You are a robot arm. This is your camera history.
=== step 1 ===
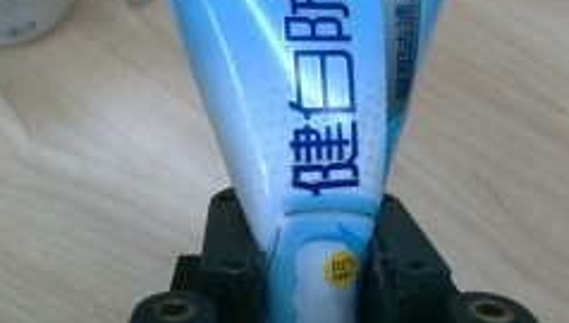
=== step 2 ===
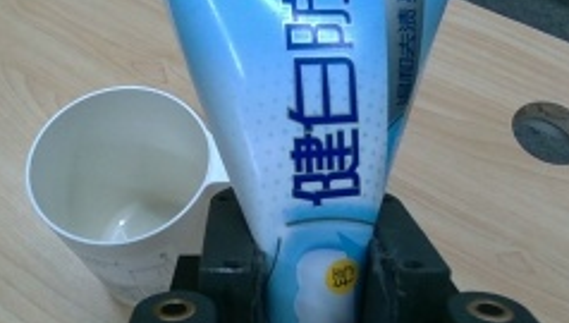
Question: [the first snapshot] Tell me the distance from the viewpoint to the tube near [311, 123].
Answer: The tube near [311, 123] sits about 8.2 cm away.

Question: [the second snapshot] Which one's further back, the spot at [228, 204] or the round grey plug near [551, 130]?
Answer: The round grey plug near [551, 130], I'd say.

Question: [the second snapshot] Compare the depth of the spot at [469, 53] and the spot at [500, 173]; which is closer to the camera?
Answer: Pretty sure it's the spot at [500, 173].

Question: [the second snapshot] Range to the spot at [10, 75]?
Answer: 35.1 cm or so.

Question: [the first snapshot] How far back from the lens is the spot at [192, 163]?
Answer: Looks like 24.8 cm.

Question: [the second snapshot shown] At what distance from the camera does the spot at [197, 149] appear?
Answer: I'd estimate 23.6 cm.

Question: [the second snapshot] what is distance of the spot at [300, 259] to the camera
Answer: The camera is 8.5 cm from the spot at [300, 259].

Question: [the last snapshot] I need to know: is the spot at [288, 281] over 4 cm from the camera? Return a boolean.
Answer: true

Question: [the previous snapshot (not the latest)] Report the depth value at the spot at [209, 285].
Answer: Depth: 7.6 cm.

